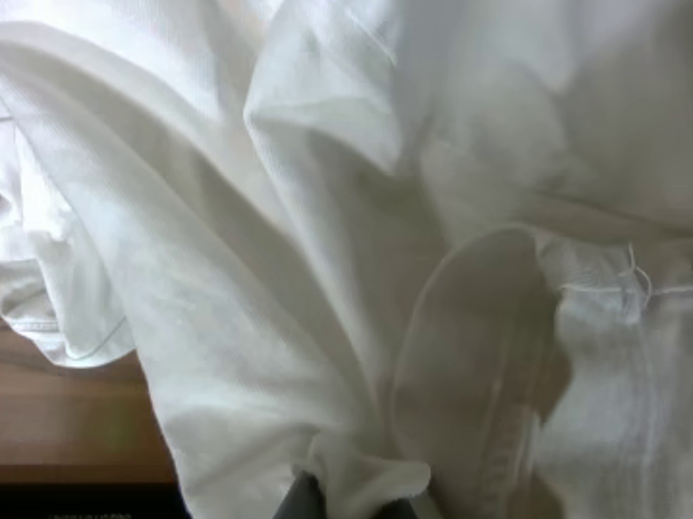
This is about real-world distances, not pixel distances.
From pixel (x=132, y=93) to pixel (x=27, y=369) it is 17 cm.
Pixel (x=132, y=93) sits 17 cm from the camera.
The distance of pixel (x=305, y=74) from pixel (x=27, y=226) is about 10 cm.
Straight-line distance, pixel (x=10, y=164) to pixel (x=109, y=60): 5 cm.
Compared with pixel (x=319, y=504), pixel (x=10, y=164) is farther from the lens by 11 cm.
From the lens, pixel (x=305, y=74) is about 17 cm away.
Between pixel (x=27, y=369) and pixel (x=109, y=60), the one that comes first in depth is pixel (x=109, y=60).
Pixel (x=27, y=226) appears at a camera distance of 20 cm.
